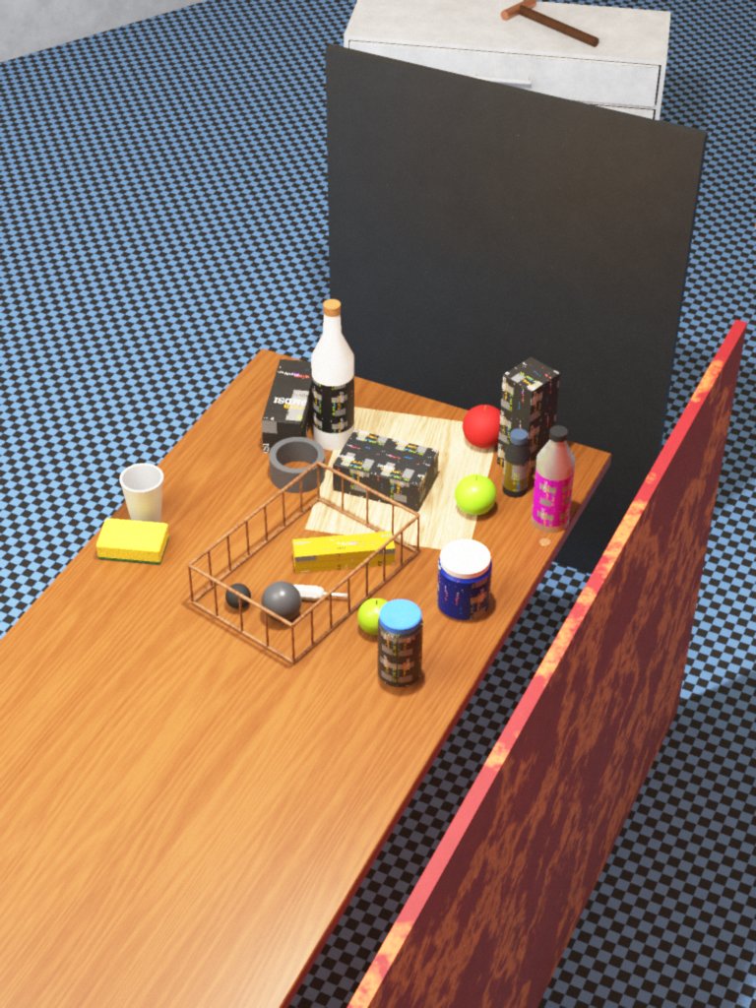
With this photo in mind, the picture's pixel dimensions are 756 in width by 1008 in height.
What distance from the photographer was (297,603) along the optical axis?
2.811 meters

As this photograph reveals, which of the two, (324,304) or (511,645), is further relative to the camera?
(511,645)

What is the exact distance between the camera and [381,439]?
309.5 cm

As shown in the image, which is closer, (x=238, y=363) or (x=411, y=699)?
(x=411, y=699)

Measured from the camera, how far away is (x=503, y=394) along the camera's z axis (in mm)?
3031

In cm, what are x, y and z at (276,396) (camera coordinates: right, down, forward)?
(-18.8, -19.8, 316.5)

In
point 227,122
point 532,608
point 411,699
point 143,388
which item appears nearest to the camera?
point 411,699

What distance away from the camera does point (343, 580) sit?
278.3 cm

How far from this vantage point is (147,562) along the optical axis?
9.641ft

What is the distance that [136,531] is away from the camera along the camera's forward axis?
9.691 feet

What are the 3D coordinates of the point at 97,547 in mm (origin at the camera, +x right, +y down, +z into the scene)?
(-477, 75, 2930)

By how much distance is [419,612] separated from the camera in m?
2.666

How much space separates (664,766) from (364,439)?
3.048 ft

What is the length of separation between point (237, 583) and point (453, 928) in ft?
2.775

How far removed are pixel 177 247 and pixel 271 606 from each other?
2.213m

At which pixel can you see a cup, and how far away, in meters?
(143, 492), 2.935 meters

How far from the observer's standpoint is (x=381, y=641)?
2.678 m

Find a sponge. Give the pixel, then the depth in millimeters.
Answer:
(133,541), 2933 millimeters

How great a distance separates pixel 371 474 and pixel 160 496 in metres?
0.370
